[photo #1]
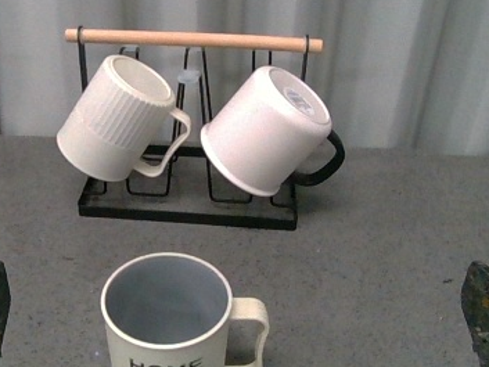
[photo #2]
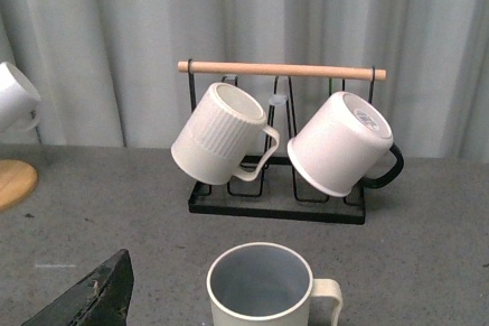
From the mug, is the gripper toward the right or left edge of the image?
left

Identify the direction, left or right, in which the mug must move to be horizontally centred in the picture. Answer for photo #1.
right

